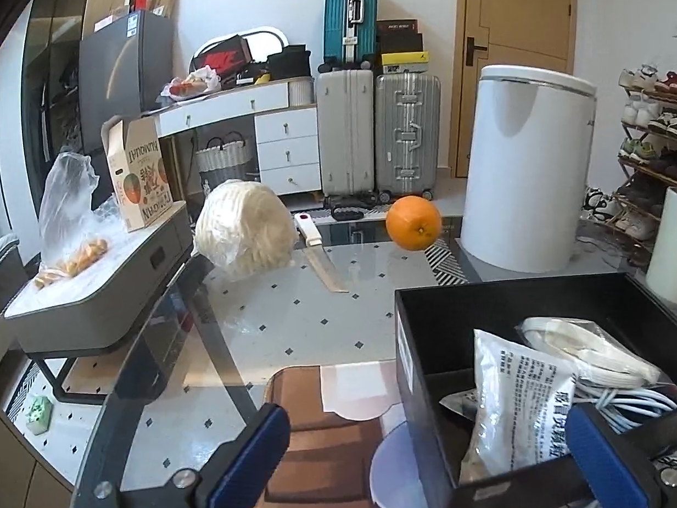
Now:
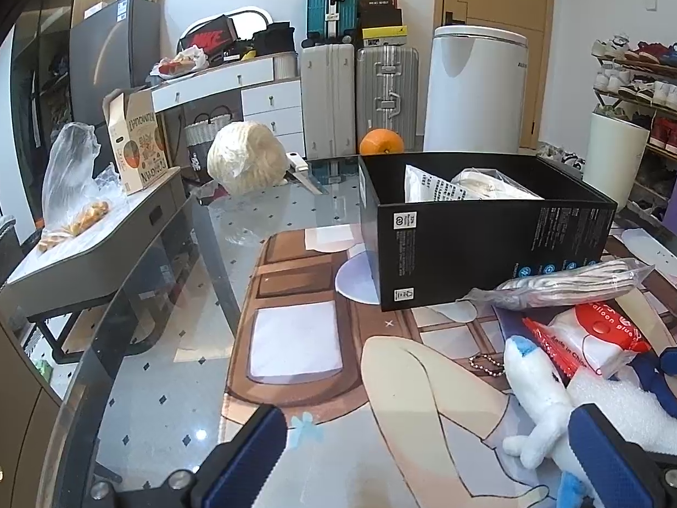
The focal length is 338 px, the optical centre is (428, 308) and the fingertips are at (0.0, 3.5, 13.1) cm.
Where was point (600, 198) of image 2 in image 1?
out of view
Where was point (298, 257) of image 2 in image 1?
[316, 426]
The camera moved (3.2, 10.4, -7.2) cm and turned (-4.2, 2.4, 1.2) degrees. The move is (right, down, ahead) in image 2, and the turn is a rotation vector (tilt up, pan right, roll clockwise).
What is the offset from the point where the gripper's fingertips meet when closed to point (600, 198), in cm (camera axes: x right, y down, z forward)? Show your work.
In image 1: out of view, so can't triangulate
Depth ≈ 22.7 cm
Right of the camera ≈ 13.3 cm
Down from the camera ≈ -8.5 cm
Offset = (right, down, depth) - fingertips = (13.3, -8.5, 22.7) - (0.0, 3.5, 13.1) = (13.3, -12.0, 9.6) cm
Would the fingertips close on that exact spot? no
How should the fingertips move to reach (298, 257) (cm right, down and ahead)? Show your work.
In image 1: (316, 426)
Lens distortion: too large to triangulate
Depth ≈ 26.8 cm
Right of the camera ≈ -11.0 cm
Down from the camera ≈ -4.3 cm
Offset = (right, down, depth) - fingertips = (-11.0, -4.3, 26.8) - (0.0, 3.5, 13.1) = (-11.0, -7.8, 13.7) cm
Would the fingertips close on that exact spot? no
